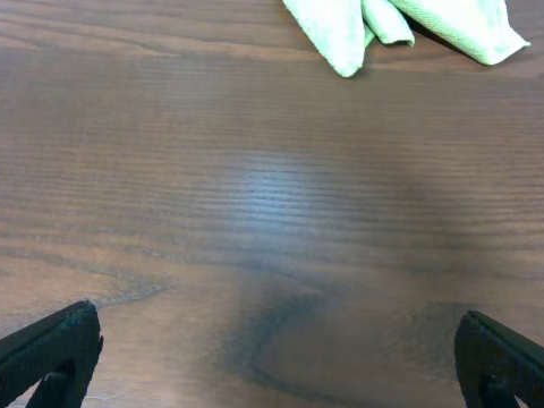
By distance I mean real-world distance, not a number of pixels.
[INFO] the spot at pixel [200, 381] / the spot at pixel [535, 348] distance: 14.2 cm
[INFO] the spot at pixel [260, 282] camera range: 19.5 cm
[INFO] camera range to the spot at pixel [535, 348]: 7.1 cm
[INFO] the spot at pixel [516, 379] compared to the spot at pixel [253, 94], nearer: The spot at pixel [516, 379]
